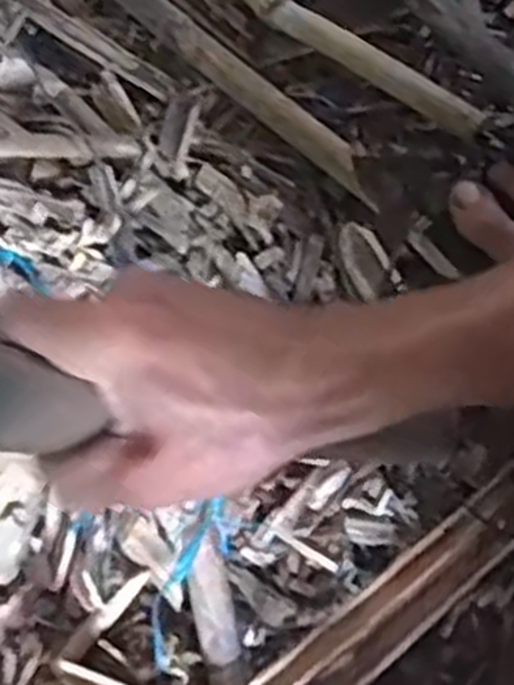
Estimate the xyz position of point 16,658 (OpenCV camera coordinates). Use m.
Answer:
(-0.139, 0.179, 0.575)

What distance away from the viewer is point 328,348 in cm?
33.9

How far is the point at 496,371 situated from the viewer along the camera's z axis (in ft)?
1.120

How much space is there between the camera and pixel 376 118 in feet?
2.047

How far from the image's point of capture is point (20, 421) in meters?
0.332

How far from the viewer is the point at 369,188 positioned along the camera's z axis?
0.602 m

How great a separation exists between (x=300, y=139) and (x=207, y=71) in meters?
0.079

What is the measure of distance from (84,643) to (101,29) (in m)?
0.386

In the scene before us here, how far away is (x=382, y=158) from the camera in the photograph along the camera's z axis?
1.995 feet

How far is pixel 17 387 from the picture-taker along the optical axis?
32.9 centimetres

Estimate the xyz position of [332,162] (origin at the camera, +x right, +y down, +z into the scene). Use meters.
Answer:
(0.049, -0.115, 0.596)

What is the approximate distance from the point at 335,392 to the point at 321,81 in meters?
0.364

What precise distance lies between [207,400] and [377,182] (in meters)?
0.320

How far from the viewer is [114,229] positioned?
21.94 inches

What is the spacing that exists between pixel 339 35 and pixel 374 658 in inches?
14.88

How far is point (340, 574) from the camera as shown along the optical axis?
585 mm

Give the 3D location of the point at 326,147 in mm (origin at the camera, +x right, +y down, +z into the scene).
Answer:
(44, -125, 594)
